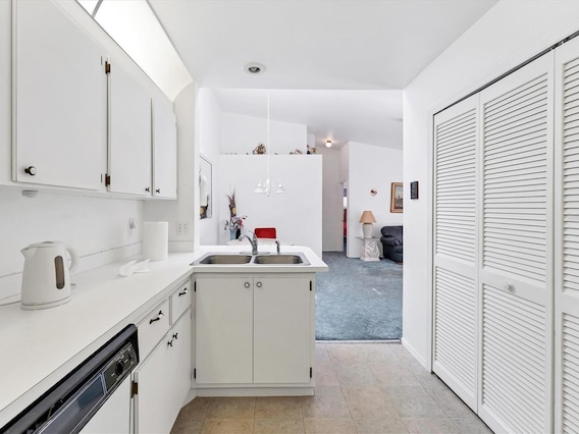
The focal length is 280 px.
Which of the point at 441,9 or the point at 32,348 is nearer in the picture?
the point at 32,348

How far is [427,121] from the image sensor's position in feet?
7.56

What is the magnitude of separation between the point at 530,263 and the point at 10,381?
6.58ft

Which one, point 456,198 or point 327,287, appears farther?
point 327,287

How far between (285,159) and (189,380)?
187 inches

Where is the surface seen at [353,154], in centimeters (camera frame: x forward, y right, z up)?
(765, 170, 169)

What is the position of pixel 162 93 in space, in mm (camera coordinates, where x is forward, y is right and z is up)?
(2204, -1021, 992)

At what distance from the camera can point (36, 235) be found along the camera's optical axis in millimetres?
1303

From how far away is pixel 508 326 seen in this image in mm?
1568

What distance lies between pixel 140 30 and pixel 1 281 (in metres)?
1.79

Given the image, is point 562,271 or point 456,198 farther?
point 456,198

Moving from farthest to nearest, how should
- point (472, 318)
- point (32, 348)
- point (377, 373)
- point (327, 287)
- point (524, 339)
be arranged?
point (327, 287) > point (377, 373) > point (472, 318) > point (524, 339) > point (32, 348)

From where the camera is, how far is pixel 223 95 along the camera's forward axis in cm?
506

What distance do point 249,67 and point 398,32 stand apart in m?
1.12

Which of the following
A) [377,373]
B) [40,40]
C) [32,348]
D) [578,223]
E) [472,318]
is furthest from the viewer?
[377,373]

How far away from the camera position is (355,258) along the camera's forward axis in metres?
7.45

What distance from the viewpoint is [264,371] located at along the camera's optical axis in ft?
6.24

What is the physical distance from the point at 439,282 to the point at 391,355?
2.79 feet

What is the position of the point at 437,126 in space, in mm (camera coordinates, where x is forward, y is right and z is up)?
(2179, 1118, 683)

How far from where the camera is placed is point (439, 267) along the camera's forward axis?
7.15ft

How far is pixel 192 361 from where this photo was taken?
1866 mm

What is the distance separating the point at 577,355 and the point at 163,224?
7.75ft

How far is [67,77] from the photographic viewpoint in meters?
1.12
